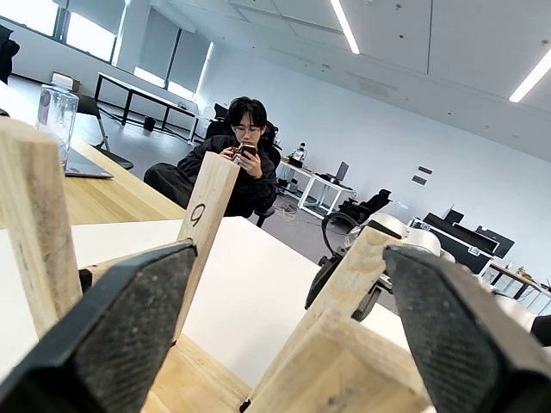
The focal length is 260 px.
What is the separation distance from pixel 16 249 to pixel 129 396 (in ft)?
0.300

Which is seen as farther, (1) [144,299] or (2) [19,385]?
(1) [144,299]

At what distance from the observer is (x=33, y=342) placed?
25.3 centimetres

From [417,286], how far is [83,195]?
667 millimetres

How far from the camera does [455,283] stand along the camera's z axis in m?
0.063

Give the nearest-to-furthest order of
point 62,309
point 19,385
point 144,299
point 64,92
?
point 19,385 → point 144,299 → point 62,309 → point 64,92

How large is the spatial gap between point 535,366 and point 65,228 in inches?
5.77

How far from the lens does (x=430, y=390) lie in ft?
0.221

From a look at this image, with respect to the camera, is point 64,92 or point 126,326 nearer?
point 126,326

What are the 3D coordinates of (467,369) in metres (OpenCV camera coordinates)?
(0.038, 0.030, 0.054)

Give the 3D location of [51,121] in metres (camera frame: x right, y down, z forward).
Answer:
(-0.463, -0.209, 0.518)

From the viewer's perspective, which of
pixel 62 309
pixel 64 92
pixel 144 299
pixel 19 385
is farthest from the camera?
pixel 64 92

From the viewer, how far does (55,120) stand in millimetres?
519

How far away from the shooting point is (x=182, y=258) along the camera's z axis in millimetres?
86

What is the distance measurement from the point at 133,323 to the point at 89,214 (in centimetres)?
55.4

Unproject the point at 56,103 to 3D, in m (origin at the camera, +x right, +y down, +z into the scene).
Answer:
(-0.447, -0.242, 0.510)

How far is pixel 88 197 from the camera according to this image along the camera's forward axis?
550mm

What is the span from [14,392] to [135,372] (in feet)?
0.079

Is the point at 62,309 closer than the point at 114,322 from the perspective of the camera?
No

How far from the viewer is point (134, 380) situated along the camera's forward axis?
0.196 feet

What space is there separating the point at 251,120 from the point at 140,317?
3.792 feet

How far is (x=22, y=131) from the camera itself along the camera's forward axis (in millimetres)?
83

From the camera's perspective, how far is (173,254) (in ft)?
0.268
